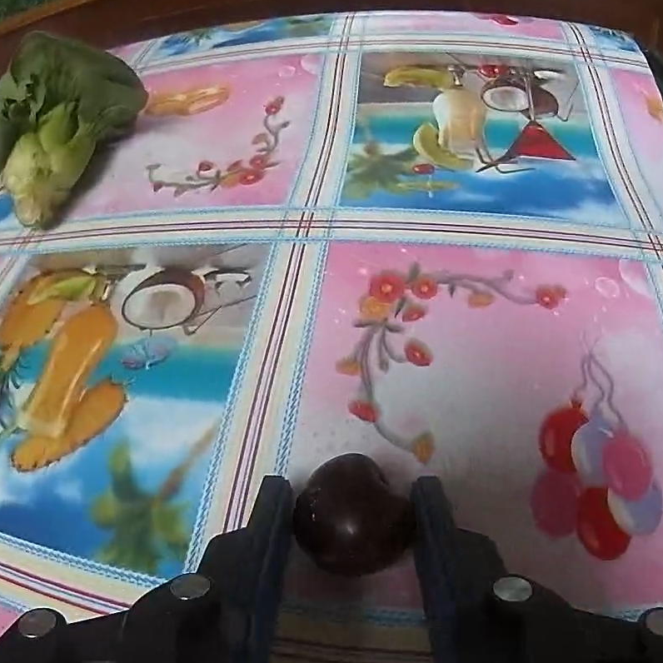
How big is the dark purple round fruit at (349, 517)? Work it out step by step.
Real size: about 2.7 cm
Edge pixels: (311, 475), (390, 564)
Apparent size = sqrt((390 - 311)^2 + (564 - 475)^2) = 119 px
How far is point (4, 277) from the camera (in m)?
0.197
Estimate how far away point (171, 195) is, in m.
0.216
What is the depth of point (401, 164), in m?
0.214
